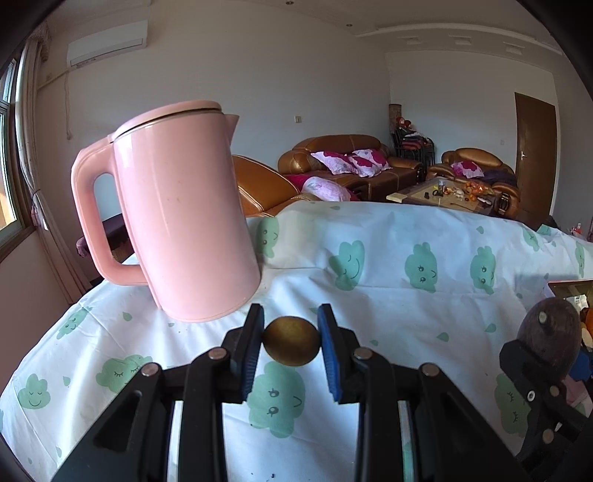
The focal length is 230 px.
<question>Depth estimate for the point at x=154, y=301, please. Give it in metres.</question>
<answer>About 0.250 metres</answer>
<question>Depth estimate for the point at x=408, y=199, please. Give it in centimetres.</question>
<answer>About 145.9 centimetres</answer>
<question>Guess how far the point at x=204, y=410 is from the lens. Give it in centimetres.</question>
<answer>About 5.0 centimetres</answer>
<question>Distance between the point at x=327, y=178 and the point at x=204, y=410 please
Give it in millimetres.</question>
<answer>About 2118 millimetres</answer>
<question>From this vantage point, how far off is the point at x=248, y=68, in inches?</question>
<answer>About 72.3 inches</answer>
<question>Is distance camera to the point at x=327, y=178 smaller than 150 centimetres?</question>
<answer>No</answer>
